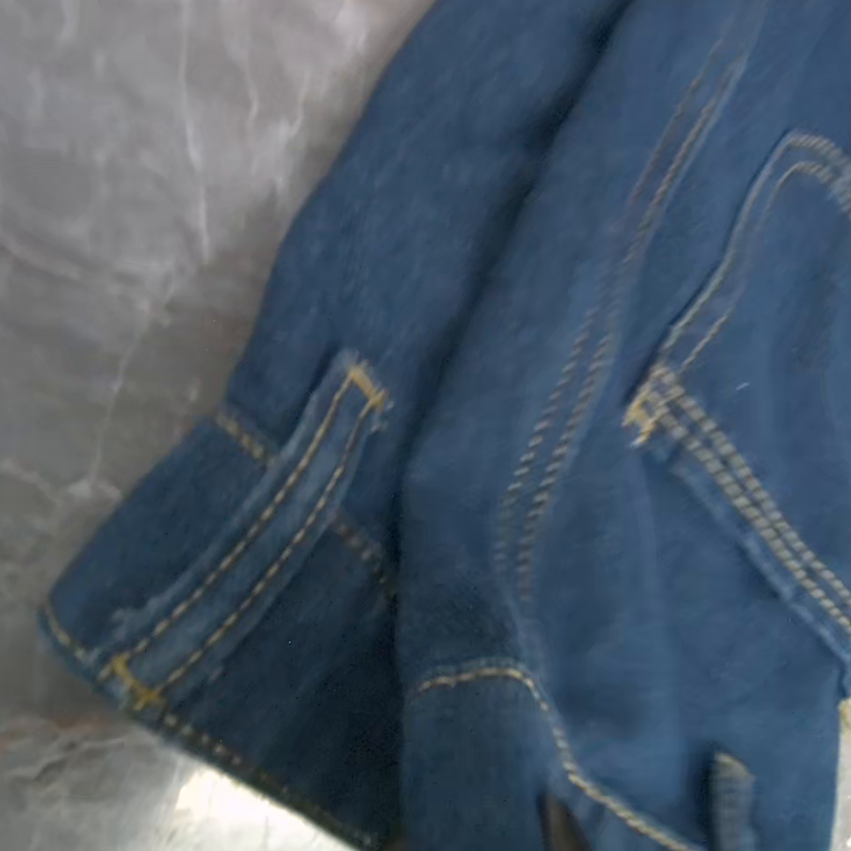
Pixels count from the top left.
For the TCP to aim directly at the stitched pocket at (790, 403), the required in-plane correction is 9 centimetres right and 3 centimetres up.
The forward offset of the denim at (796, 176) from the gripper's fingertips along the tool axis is 12 centimetres.
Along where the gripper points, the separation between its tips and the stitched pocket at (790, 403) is 10 centimetres.
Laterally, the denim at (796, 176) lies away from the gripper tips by 9 centimetres right.
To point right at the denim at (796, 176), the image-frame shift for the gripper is up.
